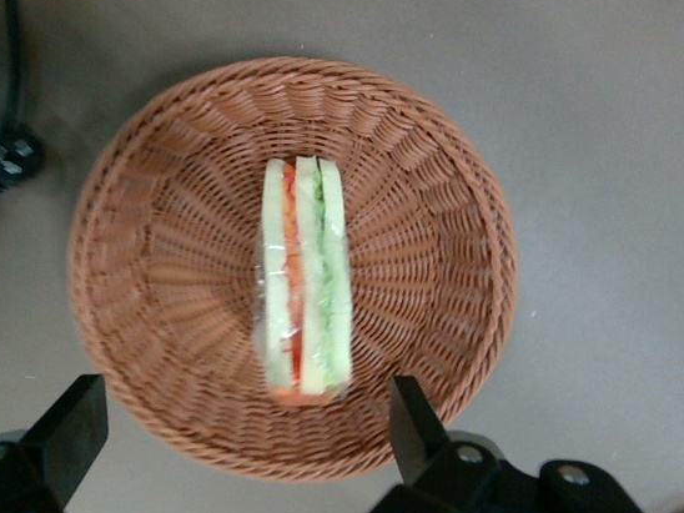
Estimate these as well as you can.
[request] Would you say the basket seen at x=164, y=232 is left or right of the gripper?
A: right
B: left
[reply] B
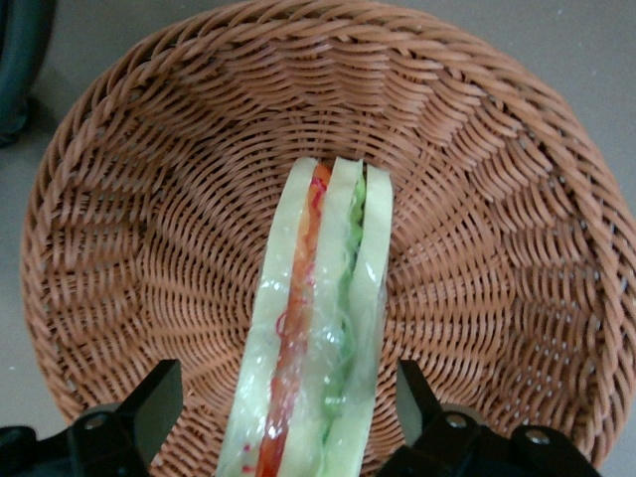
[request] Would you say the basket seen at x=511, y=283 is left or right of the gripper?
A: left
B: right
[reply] B
